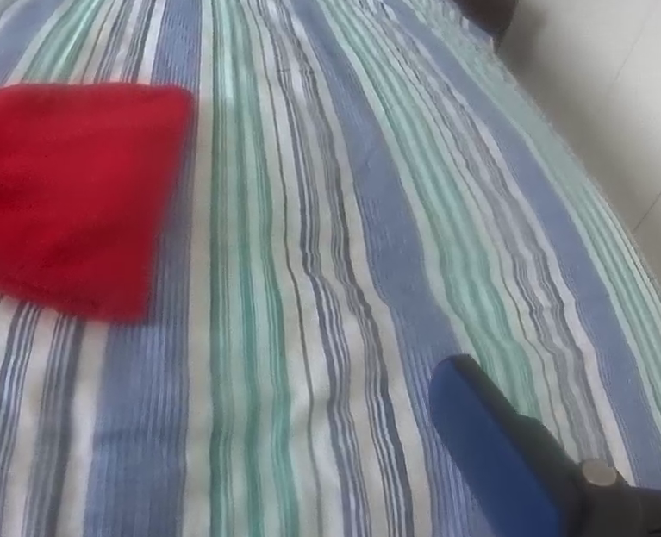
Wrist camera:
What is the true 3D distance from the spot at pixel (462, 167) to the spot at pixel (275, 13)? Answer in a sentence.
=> The segment joining the spot at pixel (462, 167) and the spot at pixel (275, 13) has a length of 38.6 cm.
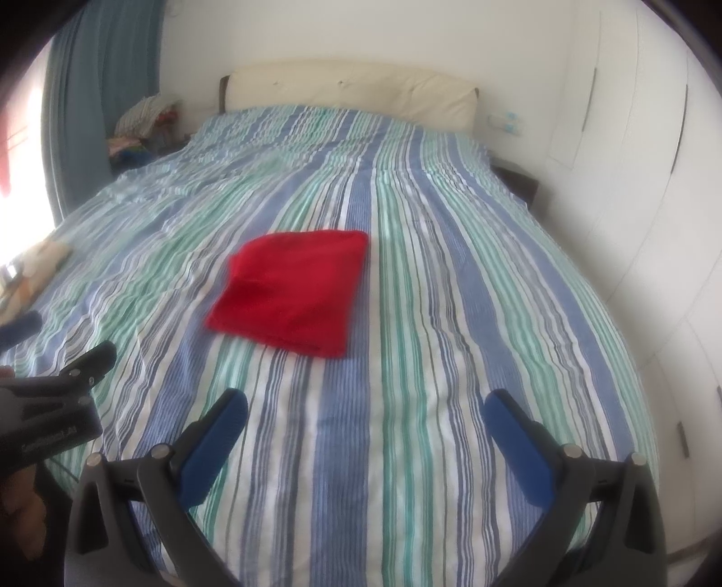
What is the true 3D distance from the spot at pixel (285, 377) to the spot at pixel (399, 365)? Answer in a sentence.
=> The segment joining the spot at pixel (285, 377) and the spot at pixel (399, 365) has a length of 13.4 cm.
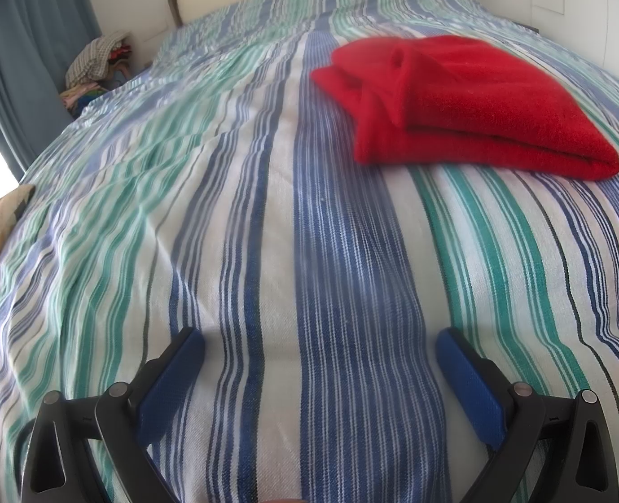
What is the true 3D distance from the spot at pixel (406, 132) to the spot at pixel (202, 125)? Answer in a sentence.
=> The segment joining the spot at pixel (406, 132) and the spot at pixel (202, 125) has a length of 18.4 cm.
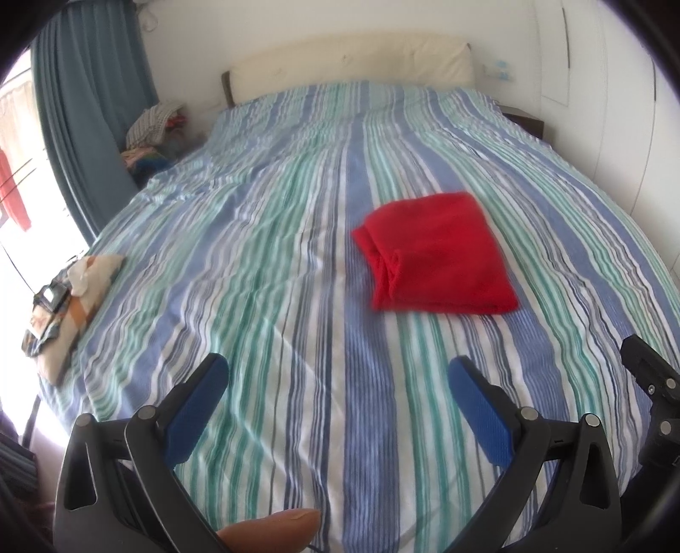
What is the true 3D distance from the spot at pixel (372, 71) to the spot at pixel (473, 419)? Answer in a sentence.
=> The segment joining the spot at pixel (372, 71) and the spot at pixel (473, 419) has a length of 173.6 cm.
